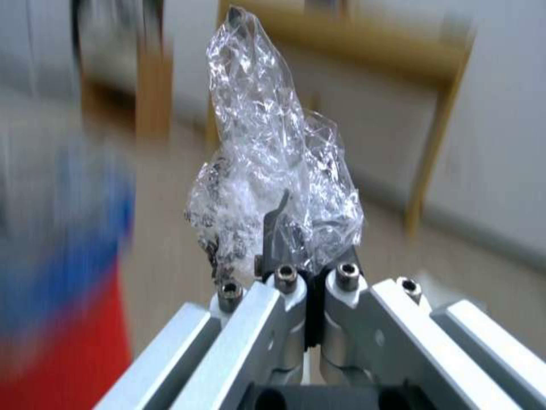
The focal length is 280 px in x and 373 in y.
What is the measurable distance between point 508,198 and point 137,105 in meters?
2.18

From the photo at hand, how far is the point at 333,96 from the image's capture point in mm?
2010

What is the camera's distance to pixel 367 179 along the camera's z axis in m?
1.98

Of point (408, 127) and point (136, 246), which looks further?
point (408, 127)

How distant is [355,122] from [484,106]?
75.4 cm

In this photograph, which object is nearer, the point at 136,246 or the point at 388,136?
the point at 136,246

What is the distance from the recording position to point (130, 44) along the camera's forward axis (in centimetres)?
150.1

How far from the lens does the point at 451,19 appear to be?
164.5 centimetres

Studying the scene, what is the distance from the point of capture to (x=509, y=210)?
1.63 m

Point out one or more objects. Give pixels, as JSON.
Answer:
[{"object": "crumpled clear plastic wrapper", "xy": [268, 171]}, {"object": "bin", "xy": [57, 295]}]

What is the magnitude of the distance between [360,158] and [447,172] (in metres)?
0.54

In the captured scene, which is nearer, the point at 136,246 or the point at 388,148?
the point at 136,246

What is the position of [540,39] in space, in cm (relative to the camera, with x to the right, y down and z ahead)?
(145.4, -68.1, 148.9)

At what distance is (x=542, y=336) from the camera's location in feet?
3.84

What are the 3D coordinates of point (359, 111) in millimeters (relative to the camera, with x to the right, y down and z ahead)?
(619, -504, 1954)

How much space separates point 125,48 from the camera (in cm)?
150.2

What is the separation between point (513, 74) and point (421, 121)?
0.49 m

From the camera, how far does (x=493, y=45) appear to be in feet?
5.17
